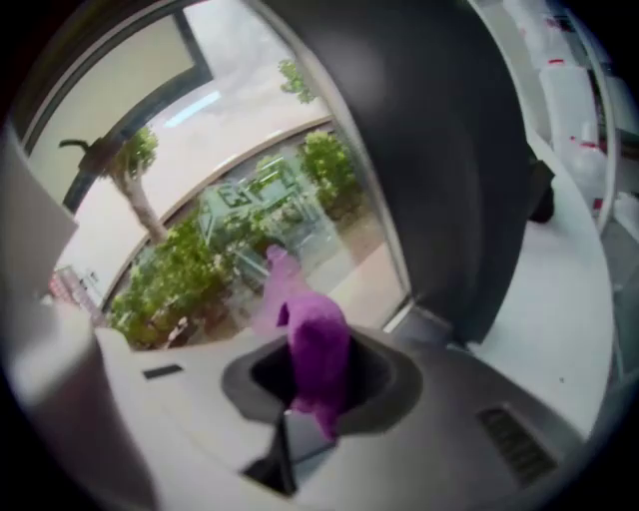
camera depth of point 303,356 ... 7.3 cm
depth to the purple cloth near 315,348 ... 7.4 cm
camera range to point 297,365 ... 7.3 cm
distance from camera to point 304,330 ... 7.2 cm
